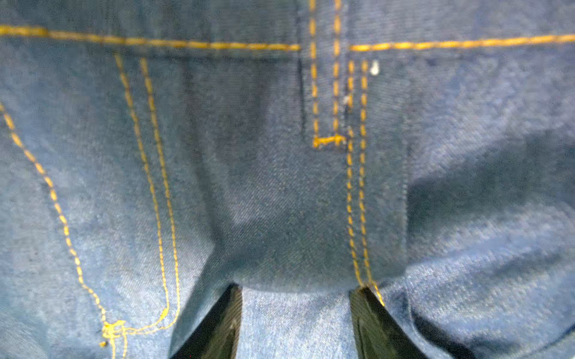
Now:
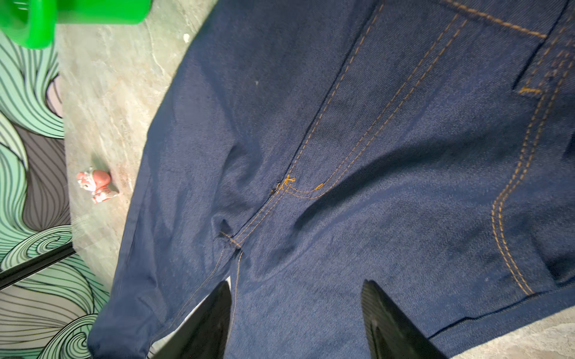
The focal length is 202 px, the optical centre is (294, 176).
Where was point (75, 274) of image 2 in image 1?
out of view
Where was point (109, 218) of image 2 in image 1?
out of view
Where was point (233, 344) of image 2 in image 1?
out of view
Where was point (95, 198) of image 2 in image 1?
out of view
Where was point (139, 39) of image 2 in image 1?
out of view
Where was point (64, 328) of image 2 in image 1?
out of view
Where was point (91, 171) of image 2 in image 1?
out of view
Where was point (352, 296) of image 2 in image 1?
out of view
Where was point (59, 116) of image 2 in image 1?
out of view
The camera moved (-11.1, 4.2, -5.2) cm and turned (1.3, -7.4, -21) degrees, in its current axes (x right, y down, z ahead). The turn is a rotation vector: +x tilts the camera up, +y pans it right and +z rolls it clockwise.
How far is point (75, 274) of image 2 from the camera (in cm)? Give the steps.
In image 1: out of view, so can't triangulate
Depth ≈ 67.4 cm
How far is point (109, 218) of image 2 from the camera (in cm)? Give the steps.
In image 1: out of view, so can't triangulate
Depth ≈ 45.1 cm
